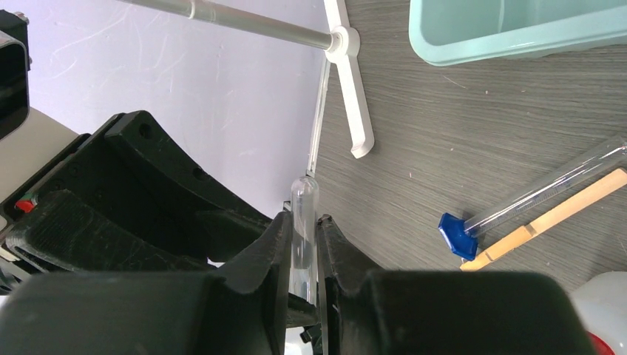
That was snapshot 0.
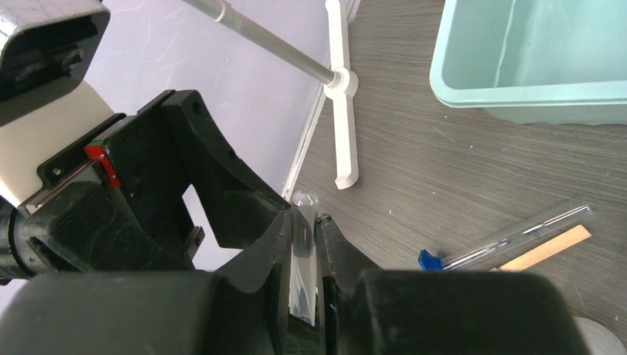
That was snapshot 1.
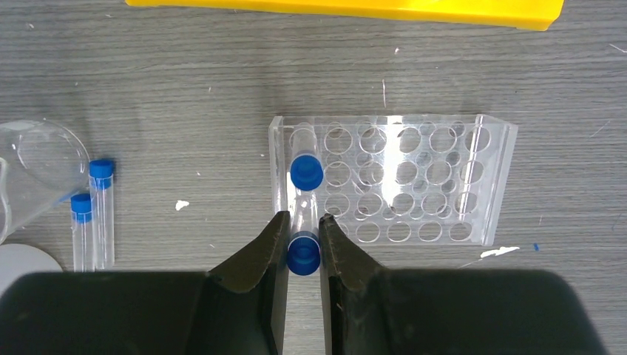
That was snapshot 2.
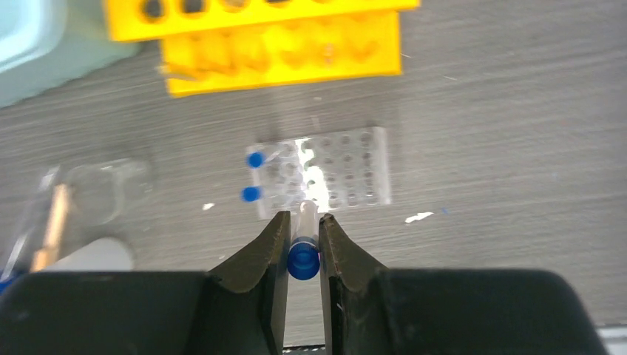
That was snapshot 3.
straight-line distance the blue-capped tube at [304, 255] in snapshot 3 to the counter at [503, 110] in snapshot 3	11.5 in
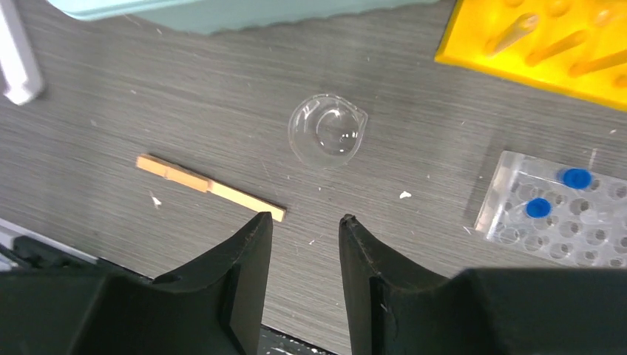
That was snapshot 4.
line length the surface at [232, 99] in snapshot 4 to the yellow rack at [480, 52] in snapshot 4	9.1 in
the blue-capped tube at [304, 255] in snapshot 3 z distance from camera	4.8 in
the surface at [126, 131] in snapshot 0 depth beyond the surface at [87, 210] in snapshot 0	1.0 in
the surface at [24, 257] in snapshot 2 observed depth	9.1 in
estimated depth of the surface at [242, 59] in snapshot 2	7.4 in
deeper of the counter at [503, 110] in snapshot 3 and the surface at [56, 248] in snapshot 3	the surface at [56, 248] in snapshot 3
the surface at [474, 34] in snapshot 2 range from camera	7.2 in
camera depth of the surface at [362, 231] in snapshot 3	14.0 in
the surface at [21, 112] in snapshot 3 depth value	13.9 in
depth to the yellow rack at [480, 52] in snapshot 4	10.1 in
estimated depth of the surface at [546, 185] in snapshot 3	13.0 in
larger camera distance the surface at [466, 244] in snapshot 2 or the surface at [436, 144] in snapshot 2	the surface at [466, 244] in snapshot 2
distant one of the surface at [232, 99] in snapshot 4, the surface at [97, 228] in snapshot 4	the surface at [97, 228] in snapshot 4
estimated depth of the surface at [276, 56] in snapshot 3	12.1 in
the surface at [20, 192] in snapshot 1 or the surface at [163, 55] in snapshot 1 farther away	the surface at [163, 55] in snapshot 1
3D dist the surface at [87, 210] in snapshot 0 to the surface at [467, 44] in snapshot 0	9.3 in
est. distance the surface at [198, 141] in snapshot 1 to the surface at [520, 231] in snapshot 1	13.1 in
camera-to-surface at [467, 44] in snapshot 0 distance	8.4 in
